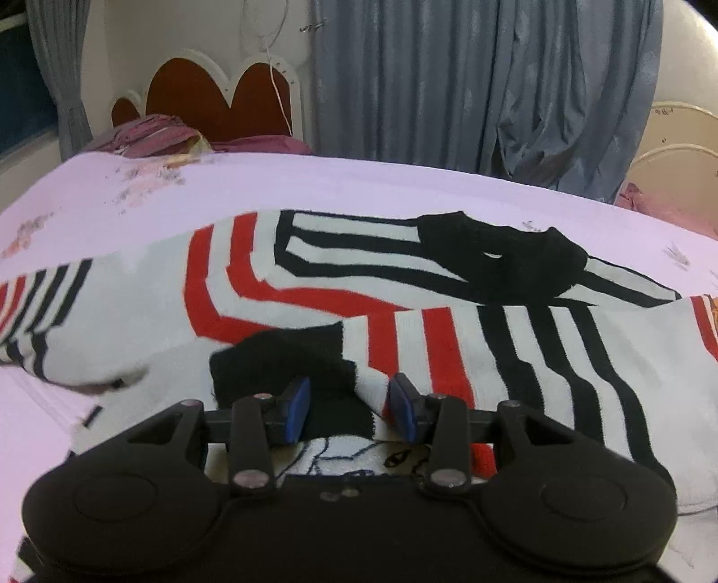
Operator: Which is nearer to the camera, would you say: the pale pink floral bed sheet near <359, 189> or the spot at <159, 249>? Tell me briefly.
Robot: That would be the spot at <159, 249>.
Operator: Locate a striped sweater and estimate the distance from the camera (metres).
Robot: <314, 287>, 0.22 m
